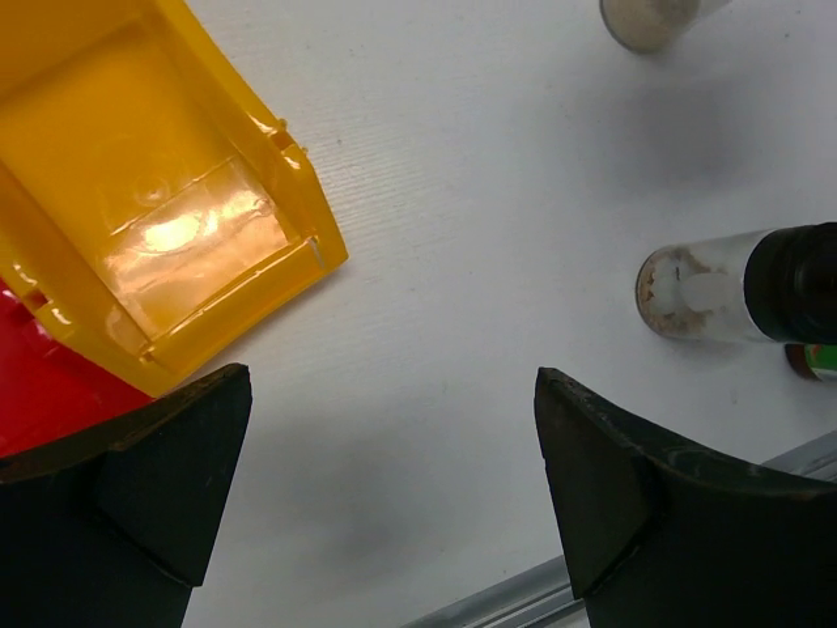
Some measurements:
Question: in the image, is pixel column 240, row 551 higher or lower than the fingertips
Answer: lower

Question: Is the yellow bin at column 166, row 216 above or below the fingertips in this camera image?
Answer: above

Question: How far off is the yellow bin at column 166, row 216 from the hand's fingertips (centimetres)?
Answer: 19.0 centimetres

